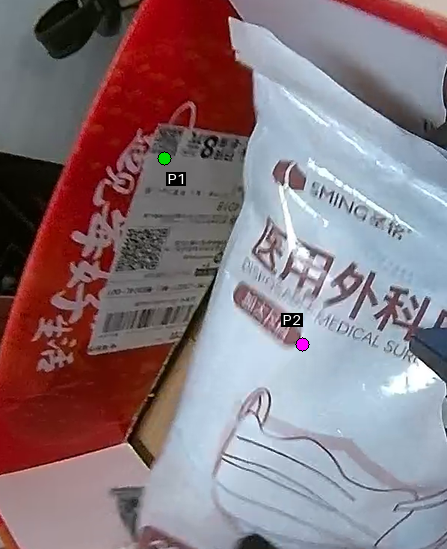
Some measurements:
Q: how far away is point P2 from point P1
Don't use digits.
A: one hundred nineteen millimetres
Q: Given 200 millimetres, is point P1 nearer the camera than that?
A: no
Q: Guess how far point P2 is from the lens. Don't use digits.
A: one hundred sixty-eight millimetres
